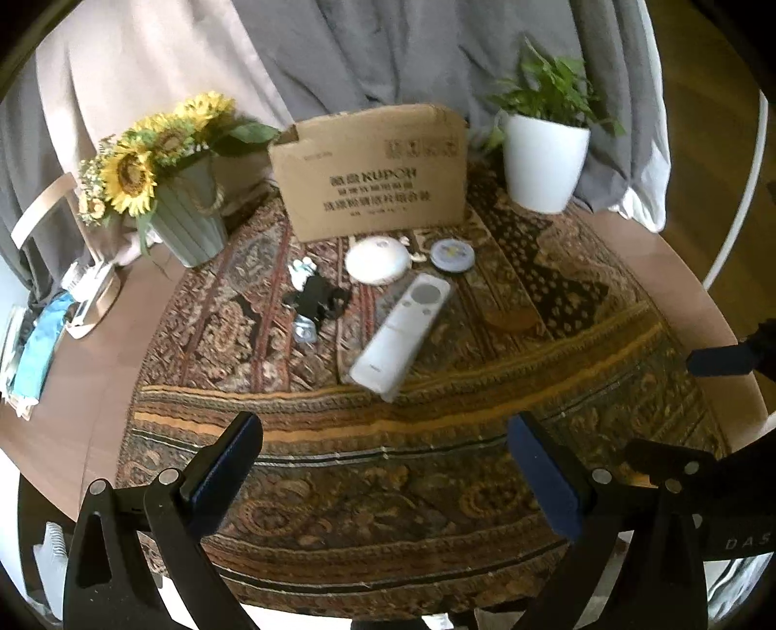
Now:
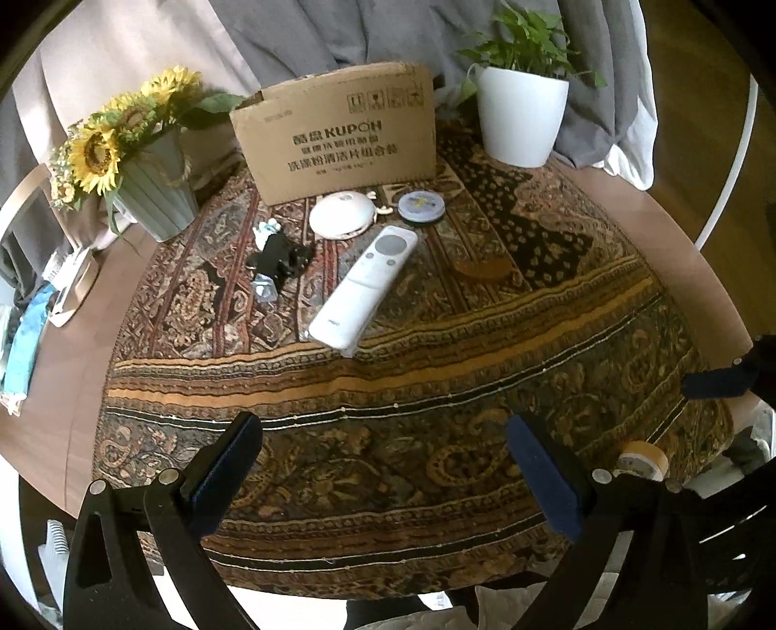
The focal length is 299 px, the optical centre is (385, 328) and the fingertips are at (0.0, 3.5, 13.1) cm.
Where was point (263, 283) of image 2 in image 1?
[303, 324]
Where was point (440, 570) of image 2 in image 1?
[468, 591]
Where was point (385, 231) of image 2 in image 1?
[420, 279]
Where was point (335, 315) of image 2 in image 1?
[376, 361]
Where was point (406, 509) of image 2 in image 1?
[440, 538]
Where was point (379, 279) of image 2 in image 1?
[416, 328]
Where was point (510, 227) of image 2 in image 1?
[534, 277]
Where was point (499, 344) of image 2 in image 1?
[524, 391]
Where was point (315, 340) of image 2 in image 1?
[357, 384]
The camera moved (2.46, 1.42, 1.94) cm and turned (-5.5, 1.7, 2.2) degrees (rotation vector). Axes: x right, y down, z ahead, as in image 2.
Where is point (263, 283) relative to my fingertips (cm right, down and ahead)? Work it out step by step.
Same point in image 1: (303, 324)
Lens distortion: too large to triangulate
Estimated depth: about 24.8 cm
Right of the camera: about -10.9 cm
Down from the camera: about -4.0 cm
From the fingertips = (right, down, depth) - fingertips = (-10.9, -4.0, 24.8) - (0.0, 3.5, 13.1) = (-10.9, -7.5, 11.7) cm
Between the fingers? no
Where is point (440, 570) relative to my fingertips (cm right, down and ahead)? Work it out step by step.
Same point in image 1: (468, 591)
Lens distortion: too large to triangulate
Estimated depth: about 13.4 cm
Right of the camera: about 3.3 cm
Down from the camera: about 14.6 cm
From the fingertips = (right, down, depth) - fingertips = (3.3, 14.6, 13.4) - (0.0, 3.5, 13.1) = (3.3, 11.1, 0.3) cm
Between the fingers? no
